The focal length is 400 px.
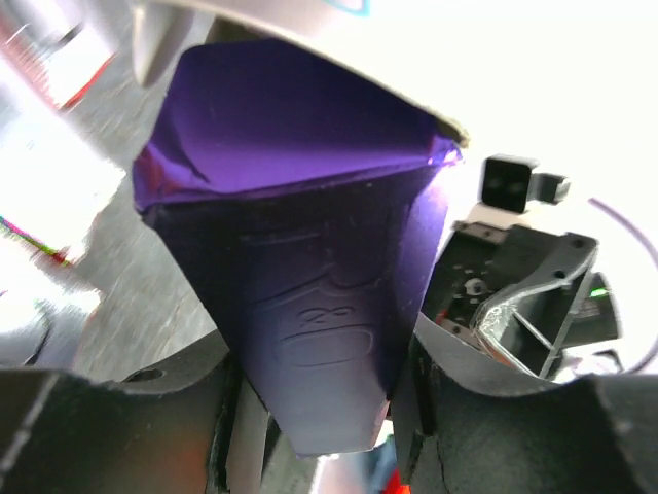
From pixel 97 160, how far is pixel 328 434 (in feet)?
0.446

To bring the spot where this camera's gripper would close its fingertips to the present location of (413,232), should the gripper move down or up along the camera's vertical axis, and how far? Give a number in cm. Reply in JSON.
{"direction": "up", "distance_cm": 2.1}

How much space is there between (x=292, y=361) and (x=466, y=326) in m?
0.224

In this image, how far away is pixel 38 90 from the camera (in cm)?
13.6

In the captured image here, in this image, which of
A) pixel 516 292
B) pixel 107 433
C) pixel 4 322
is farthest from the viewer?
pixel 516 292

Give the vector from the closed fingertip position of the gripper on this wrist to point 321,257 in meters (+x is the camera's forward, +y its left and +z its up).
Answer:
(-0.088, 0.000, 0.017)

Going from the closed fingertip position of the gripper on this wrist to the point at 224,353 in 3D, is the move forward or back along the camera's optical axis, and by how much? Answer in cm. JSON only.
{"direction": "back", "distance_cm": 6.1}

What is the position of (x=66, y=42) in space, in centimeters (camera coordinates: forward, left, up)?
(14.9, 10.0, 7.7)

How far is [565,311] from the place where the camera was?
24.4 centimetres

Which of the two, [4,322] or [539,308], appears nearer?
[4,322]

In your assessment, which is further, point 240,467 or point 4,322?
point 4,322

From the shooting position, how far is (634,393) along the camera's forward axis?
0.033 meters

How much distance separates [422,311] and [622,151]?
61.2 cm

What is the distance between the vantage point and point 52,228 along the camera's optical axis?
13.6cm

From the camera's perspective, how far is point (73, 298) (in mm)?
144

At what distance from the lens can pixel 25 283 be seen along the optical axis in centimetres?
12.6

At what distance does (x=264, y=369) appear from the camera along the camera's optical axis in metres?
0.088

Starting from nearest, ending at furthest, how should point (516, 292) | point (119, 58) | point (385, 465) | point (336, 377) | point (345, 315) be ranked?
point (345, 315) < point (336, 377) < point (516, 292) < point (119, 58) < point (385, 465)

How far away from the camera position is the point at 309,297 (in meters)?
0.069

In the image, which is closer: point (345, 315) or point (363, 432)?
point (345, 315)

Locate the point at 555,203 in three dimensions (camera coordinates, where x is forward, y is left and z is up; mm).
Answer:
(302, -167, 34)

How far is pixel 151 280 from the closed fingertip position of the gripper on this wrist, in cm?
14.7

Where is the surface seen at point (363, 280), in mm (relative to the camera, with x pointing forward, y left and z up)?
(68, -5, -5)

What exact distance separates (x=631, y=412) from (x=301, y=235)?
41 mm

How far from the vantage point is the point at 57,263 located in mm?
138

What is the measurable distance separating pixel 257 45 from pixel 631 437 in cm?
6.4

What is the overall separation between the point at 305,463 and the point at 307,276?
0.479 metres
